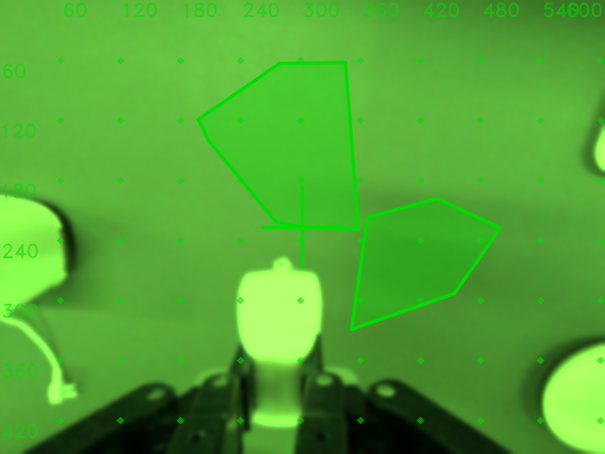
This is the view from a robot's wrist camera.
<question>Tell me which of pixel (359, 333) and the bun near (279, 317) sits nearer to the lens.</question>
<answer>The bun near (279, 317).</answer>
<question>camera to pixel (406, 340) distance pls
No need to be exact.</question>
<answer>552 millimetres.</answer>
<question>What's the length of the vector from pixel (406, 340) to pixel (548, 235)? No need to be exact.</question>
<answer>244 millimetres.</answer>
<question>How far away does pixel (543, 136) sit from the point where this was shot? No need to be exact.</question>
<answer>445 millimetres.</answer>
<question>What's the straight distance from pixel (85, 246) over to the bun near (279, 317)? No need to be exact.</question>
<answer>507 millimetres.</answer>
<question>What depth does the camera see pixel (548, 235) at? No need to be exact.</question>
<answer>483 millimetres.</answer>
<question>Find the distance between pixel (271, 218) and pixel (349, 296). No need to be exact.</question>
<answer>161 millimetres.</answer>
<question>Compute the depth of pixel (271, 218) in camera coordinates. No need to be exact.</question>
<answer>506 millimetres.</answer>
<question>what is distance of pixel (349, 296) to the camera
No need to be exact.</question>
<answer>535 millimetres.</answer>
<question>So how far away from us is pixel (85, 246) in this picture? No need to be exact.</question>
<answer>543 millimetres.</answer>
